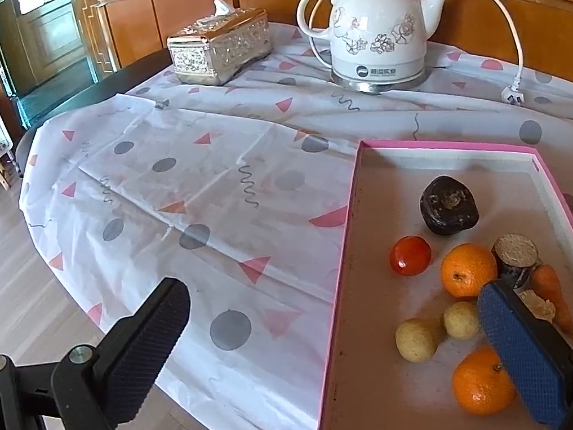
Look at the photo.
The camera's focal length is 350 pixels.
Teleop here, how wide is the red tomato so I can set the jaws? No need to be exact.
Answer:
Roughly 30 mm.
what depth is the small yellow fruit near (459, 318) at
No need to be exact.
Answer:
Its depth is about 191 mm.
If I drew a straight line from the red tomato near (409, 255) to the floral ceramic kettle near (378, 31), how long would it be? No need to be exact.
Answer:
325 mm
